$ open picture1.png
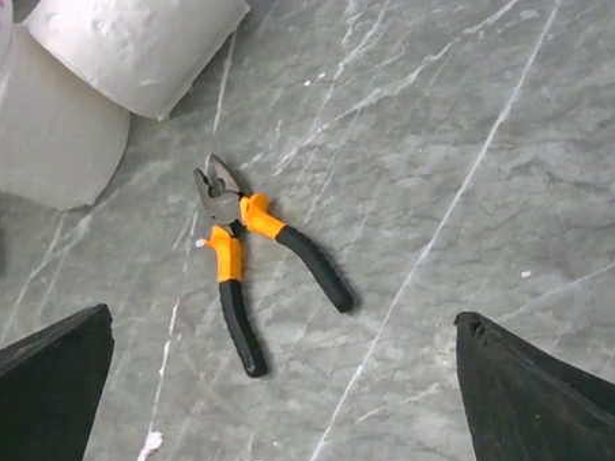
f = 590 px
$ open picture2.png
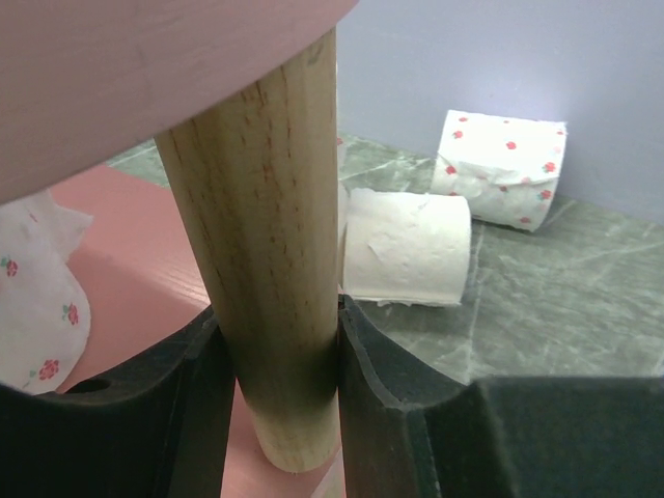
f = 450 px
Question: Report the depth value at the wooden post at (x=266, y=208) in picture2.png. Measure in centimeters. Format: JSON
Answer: {"estimate_cm": 7.3}

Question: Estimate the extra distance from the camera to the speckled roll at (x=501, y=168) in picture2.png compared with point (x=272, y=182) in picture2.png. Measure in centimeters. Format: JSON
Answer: {"estimate_cm": 37.8}

